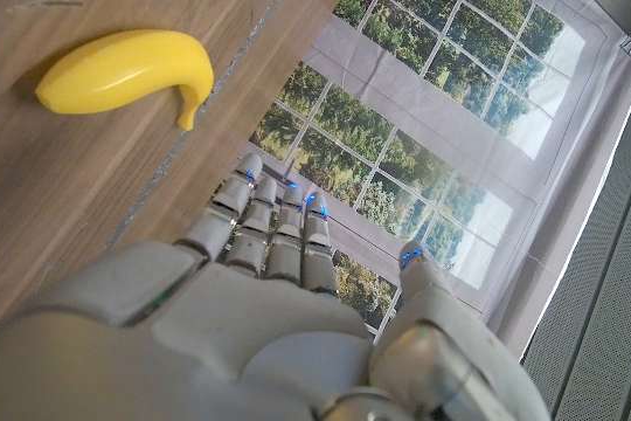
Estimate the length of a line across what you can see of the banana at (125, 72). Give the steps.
True size ≈ 12.2 cm
Opposite edges: (55, 63), (212, 85)
Size in pixels = sqrt((212 - 55)^2 + (85 - 63)^2) = 159 px
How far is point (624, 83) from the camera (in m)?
0.801
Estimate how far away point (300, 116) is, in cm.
63.6
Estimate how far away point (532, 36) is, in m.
0.759
